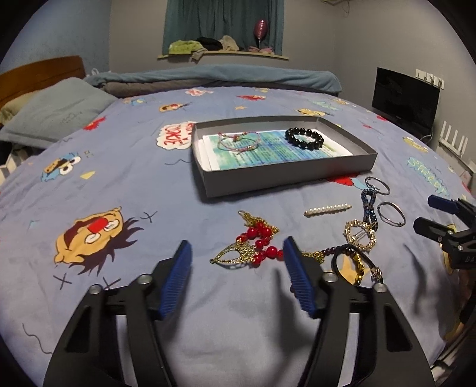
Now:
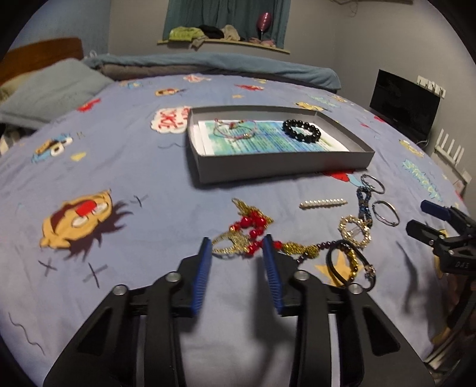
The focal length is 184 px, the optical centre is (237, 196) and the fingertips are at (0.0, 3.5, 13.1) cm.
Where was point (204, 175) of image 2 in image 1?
[210, 189]
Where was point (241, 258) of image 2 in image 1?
[248, 267]
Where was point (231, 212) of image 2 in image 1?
[238, 224]
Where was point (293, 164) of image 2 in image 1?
[297, 173]
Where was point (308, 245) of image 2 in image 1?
[313, 252]
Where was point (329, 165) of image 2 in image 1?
[332, 171]
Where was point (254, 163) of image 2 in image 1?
[258, 175]
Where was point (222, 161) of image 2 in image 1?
[227, 174]
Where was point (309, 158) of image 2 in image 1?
[313, 166]
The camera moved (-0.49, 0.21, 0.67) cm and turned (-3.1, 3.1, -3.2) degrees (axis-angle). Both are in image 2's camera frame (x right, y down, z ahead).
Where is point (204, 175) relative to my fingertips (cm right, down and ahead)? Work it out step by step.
Match in image 1: (210, 189)
Lens distortion: small
Without the rotation = (210, 189) rotated by (3.1, -3.1, 3.2) degrees = (200, 177)
Disparity in x = 200 - 204 = -4 px, too small to triangulate
Depth ≈ 19.3 cm
Right of the camera = (x - centre x) · depth / focal length = (204 - 237) · 19.3 / 184 = -3.5 cm
Down from the camera = (y - centre y) · depth / focal length = (175 - 196) · 19.3 / 184 = -2.2 cm
Offset = (right, down, depth) - fingertips = (-3.5, -2.2, 19.3) - (0.0, 3.5, 13.1) = (-3.5, -5.7, 6.2) cm
Would the fingertips close on that exact spot? no
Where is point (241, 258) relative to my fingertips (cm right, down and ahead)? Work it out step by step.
Match in image 1: (248, 267)
Lens distortion: small
Without the rotation = (248, 267) rotated by (3.1, -3.1, 3.2) degrees = (234, 256)
Disparity in x = 234 - 241 = -7 px, too small to triangulate
Depth ≈ 13.6 cm
Right of the camera = (x - centre x) · depth / focal length = (241 - 237) · 13.6 / 184 = 0.3 cm
Down from the camera = (y - centre y) · depth / focal length = (258 - 196) · 13.6 / 184 = 4.6 cm
Offset = (right, down, depth) - fingertips = (0.3, 4.6, 13.6) - (0.0, 3.5, 13.1) = (0.3, 1.1, 0.5) cm
Would the fingertips close on that exact spot? maybe
